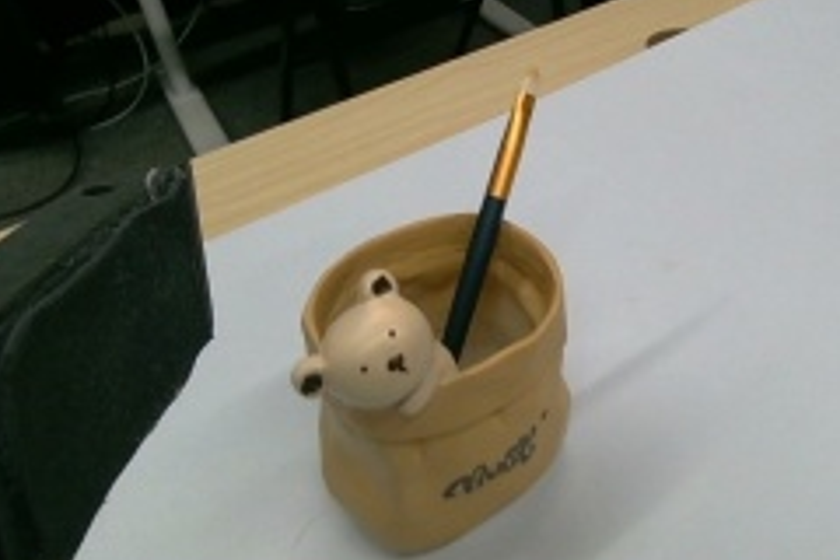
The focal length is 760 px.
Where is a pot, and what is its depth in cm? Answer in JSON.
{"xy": [442, 449], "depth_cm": 21.3}
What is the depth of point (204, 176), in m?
0.432
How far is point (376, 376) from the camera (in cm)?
18.1
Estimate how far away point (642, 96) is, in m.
0.440
